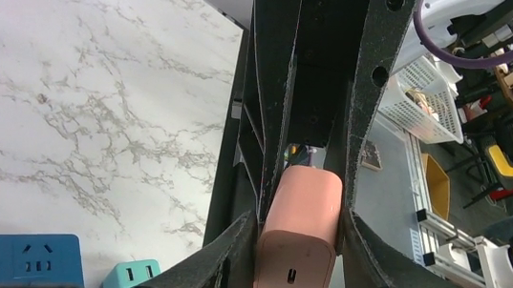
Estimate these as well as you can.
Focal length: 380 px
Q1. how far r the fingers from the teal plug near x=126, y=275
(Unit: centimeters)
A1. 24.5 centimeters

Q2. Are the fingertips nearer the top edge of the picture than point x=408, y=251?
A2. yes

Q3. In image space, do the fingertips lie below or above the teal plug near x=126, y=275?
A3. above

